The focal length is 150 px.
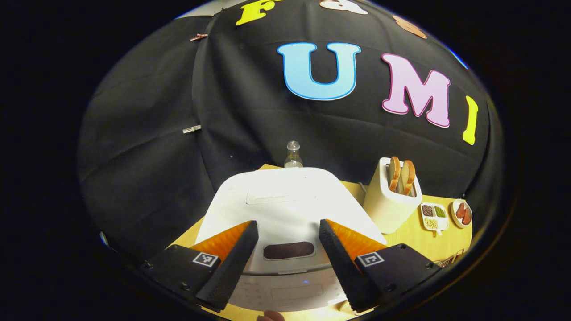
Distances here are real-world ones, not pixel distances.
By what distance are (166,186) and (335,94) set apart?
3.057 ft

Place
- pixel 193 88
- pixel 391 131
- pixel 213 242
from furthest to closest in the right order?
1. pixel 193 88
2. pixel 391 131
3. pixel 213 242

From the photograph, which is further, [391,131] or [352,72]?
[391,131]

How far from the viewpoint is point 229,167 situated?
0.82 metres

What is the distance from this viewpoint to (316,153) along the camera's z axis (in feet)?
1.94

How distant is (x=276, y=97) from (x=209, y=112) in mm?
400

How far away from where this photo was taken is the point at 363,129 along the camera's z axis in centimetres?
46.4

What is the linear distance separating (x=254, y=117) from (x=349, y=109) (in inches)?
15.82

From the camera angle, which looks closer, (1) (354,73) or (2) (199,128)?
(1) (354,73)

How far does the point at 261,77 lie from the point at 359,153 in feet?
1.78

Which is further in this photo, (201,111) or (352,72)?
(201,111)

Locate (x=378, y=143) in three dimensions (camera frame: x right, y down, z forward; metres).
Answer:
(0.353, -0.091, 0.465)

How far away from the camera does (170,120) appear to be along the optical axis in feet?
1.69

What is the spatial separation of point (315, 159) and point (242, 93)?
475 millimetres

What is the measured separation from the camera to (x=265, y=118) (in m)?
0.59

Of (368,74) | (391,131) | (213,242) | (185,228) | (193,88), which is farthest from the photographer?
(185,228)

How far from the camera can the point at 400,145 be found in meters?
0.42

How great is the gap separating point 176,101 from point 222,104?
266mm

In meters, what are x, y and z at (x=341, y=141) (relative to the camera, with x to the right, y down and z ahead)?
(0.216, -0.100, 0.522)

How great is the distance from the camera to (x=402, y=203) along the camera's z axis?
222 millimetres

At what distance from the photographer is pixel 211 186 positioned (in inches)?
33.24

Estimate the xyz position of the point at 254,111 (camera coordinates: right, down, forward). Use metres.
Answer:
(-0.142, -0.266, 0.588)

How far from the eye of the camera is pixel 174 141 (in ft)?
1.86
